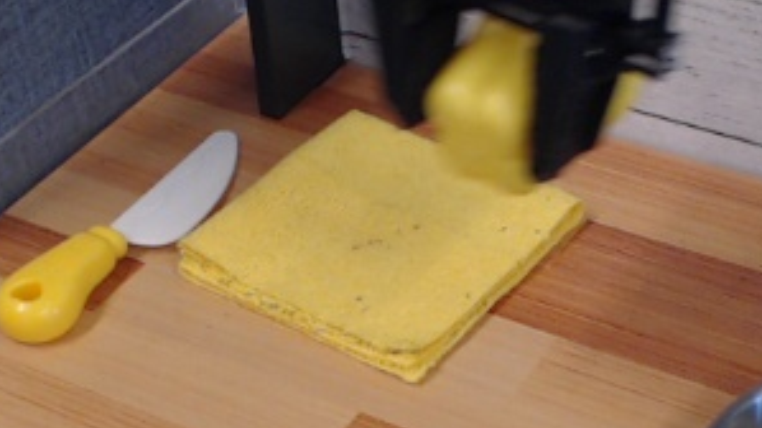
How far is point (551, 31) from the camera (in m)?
0.387
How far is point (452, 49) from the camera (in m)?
0.441
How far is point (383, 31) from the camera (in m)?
0.418
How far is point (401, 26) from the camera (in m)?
0.413
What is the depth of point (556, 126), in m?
0.404
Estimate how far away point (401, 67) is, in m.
0.422
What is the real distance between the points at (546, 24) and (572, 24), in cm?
0.7
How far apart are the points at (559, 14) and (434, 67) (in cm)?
5.7
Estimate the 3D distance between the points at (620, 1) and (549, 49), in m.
0.021
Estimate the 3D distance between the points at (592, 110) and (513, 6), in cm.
3.8
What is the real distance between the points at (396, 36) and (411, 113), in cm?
2.6
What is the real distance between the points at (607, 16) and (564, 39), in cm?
1.2
